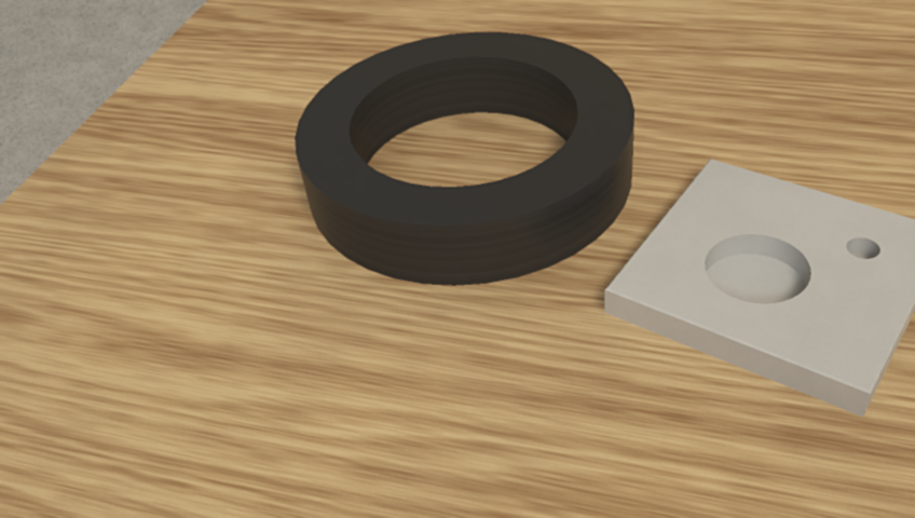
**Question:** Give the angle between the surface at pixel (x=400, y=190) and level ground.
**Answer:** 0 deg

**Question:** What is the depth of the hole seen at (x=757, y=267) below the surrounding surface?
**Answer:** 0.8 cm

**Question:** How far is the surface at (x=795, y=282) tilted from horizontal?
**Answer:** 1 deg

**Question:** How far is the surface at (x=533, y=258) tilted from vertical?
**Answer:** 0 deg

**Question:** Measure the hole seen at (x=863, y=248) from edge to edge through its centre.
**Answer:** 0.9 cm

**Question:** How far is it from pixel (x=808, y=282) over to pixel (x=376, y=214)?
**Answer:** 12.5 cm

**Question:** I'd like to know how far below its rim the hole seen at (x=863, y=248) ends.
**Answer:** 0.7 cm

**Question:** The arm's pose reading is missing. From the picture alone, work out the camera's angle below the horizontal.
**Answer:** 42 deg

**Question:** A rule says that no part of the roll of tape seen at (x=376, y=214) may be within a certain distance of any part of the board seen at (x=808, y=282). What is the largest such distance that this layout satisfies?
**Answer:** 1.7 cm

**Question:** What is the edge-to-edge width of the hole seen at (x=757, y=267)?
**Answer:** 2.9 cm

